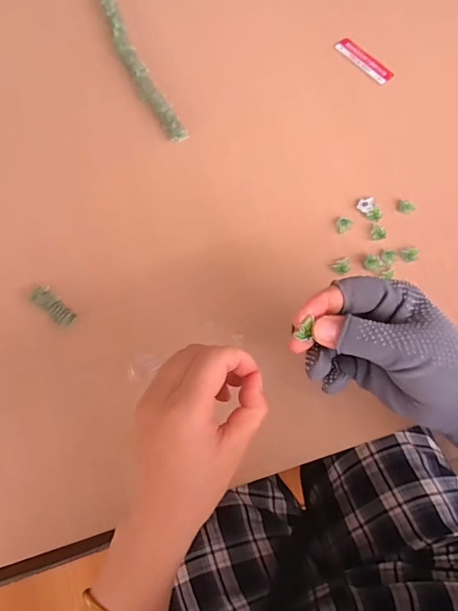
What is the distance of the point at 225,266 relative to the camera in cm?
44.0

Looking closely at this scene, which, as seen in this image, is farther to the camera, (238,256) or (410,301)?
(238,256)

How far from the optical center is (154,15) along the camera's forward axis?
1.754 ft

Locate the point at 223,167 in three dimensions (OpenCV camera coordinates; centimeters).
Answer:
(-0.6, -13.5, 47.3)

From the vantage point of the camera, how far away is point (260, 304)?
425 millimetres

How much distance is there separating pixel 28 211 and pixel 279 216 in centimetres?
24.3

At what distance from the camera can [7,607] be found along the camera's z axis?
0.929 m

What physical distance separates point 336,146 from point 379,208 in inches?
3.03

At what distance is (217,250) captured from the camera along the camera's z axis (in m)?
0.447

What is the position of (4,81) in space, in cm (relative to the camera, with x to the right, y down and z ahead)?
(-23.9, -23.8, 51.2)

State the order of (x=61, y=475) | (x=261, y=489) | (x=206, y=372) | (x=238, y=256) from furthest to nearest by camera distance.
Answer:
(x=261, y=489) > (x=238, y=256) > (x=61, y=475) > (x=206, y=372)

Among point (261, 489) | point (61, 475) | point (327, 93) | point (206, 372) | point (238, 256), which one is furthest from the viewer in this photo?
point (261, 489)

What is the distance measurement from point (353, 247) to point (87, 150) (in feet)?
0.929

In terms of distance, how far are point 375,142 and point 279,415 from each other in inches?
12.43

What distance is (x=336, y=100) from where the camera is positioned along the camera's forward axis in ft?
1.609

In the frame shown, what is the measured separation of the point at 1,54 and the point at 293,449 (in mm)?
551

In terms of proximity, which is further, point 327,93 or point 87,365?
point 327,93

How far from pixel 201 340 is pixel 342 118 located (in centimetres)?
26.5

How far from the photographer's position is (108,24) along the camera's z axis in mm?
522

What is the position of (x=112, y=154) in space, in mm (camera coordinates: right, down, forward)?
(-118, -152, 484)

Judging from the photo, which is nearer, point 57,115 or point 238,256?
point 238,256

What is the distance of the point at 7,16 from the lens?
21.40 inches

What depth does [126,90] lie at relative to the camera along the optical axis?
1.638 ft
